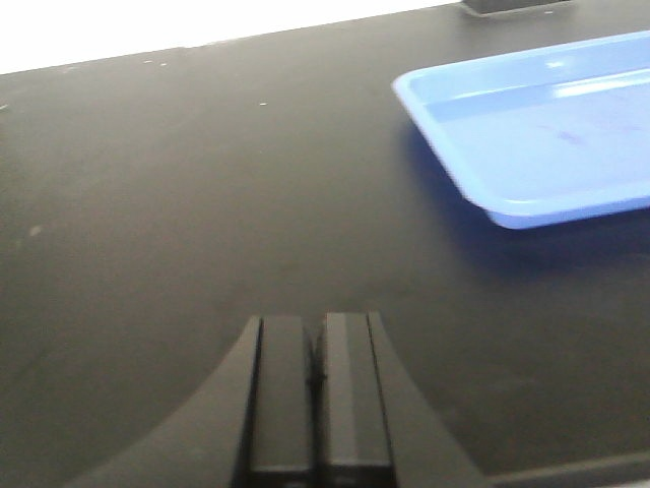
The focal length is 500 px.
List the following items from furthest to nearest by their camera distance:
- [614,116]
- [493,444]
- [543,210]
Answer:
[614,116] > [543,210] > [493,444]

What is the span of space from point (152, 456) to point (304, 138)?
43.3cm

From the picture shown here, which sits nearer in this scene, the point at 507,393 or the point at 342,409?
the point at 342,409

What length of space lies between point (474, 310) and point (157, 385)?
0.18 m

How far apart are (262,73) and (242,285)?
0.40 meters

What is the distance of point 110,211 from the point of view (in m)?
0.42

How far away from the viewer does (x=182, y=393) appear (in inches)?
10.46

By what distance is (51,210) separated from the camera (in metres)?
0.44

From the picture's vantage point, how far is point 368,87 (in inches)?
22.29

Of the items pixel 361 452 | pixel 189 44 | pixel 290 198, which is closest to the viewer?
pixel 361 452

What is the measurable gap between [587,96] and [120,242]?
0.43 metres

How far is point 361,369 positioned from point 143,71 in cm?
71.4

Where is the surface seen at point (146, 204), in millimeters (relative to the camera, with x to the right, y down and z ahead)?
(-143, -15, 425)

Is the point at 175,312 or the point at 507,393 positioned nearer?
the point at 507,393

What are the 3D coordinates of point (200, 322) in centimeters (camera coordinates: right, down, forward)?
(-7.0, 6.1, 30.6)

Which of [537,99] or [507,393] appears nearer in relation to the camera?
[507,393]

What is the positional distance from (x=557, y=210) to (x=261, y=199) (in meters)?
0.22

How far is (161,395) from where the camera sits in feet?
0.87

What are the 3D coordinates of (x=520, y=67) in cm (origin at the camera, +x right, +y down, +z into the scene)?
(20.0, -15.2, 49.2)

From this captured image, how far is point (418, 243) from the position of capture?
1.105 ft

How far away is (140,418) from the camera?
257 millimetres

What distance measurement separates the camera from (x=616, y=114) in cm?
43.6

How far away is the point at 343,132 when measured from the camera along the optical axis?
0.48m
